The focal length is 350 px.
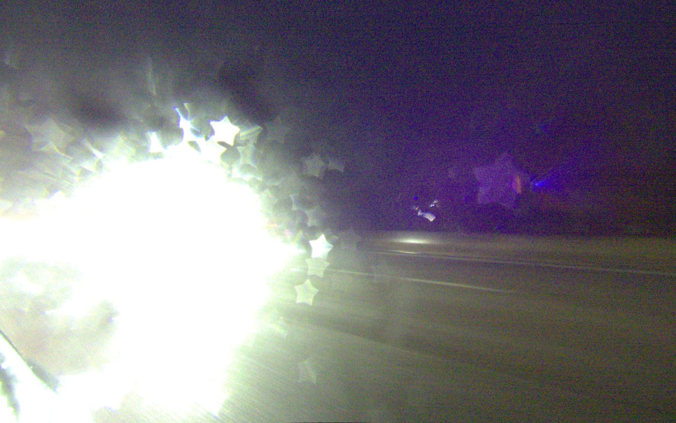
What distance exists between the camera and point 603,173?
1233 inches

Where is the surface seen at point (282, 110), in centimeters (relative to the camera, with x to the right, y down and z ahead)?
(-25, -49, 176)

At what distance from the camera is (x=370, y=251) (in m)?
13.4

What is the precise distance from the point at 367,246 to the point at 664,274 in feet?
28.6

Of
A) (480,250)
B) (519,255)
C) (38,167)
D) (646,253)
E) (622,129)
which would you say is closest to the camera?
(38,167)

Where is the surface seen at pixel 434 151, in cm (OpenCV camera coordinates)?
(1244, -698, 4275)

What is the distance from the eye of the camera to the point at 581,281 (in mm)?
7171

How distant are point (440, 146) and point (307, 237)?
2956 cm

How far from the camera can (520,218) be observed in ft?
35.4

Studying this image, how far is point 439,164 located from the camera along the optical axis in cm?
4236

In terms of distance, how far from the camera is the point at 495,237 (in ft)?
36.9

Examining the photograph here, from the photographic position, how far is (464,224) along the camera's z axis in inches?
468

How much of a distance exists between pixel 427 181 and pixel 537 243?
33.1 metres

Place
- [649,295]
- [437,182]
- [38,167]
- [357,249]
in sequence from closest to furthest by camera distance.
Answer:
[38,167] < [649,295] < [357,249] < [437,182]

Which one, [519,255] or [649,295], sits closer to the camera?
[649,295]

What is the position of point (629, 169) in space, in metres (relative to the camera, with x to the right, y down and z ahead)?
(25.65, -3.42, 30.36)

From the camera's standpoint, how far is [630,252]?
9.11 m

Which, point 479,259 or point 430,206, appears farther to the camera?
point 430,206

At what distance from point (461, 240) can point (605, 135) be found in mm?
26945

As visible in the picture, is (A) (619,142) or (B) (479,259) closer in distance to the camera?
(B) (479,259)

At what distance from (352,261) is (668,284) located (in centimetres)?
697

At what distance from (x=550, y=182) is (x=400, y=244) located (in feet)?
87.0

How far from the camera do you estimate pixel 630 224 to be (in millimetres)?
11150
